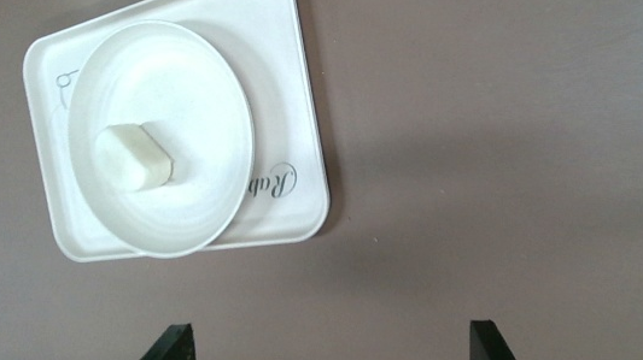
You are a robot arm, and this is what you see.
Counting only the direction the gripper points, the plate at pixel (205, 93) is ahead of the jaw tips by 24.9 centimeters.
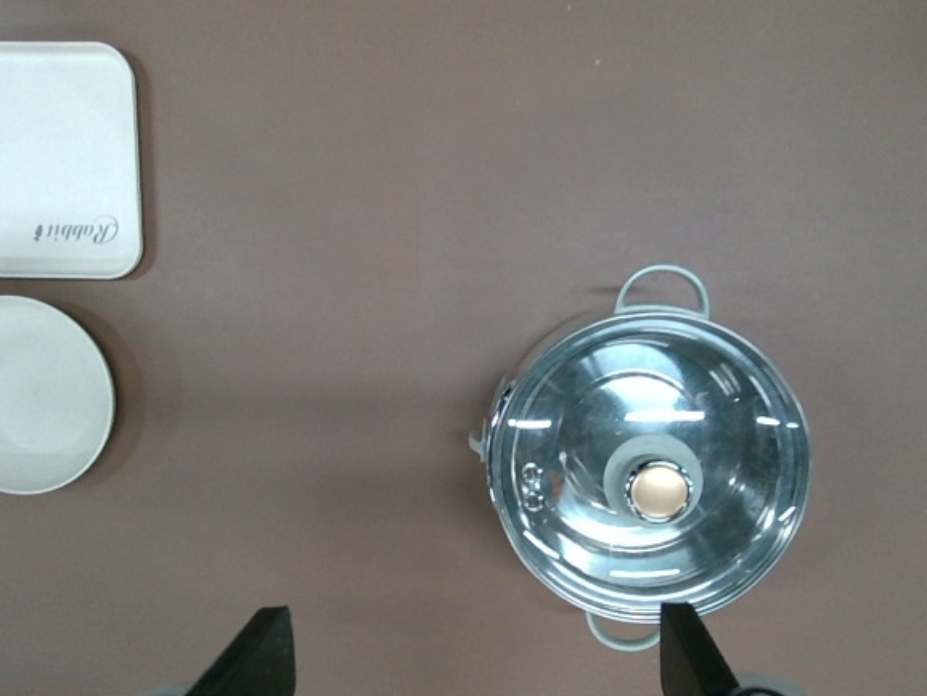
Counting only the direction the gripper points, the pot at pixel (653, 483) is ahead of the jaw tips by 26.9 centimeters.
